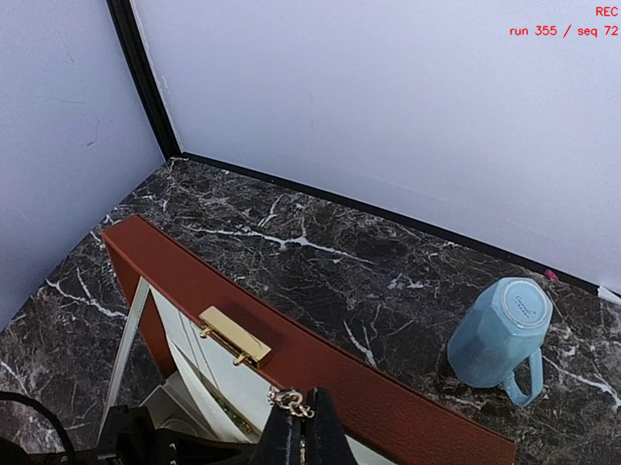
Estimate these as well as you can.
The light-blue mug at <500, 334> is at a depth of 23 centimetres.
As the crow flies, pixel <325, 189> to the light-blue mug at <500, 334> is 36 centimetres.
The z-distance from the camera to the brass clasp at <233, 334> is 12 centimetres.
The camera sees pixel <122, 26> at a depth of 45 centimetres.
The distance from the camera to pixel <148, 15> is 44 centimetres.
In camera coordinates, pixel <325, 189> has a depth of 53 centimetres.
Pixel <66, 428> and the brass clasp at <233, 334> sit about 36 centimetres from each other.
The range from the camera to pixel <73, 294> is 42 centimetres.
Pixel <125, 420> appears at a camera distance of 17 centimetres.
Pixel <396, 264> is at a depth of 40 centimetres.
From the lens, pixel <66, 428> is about 28 centimetres away.
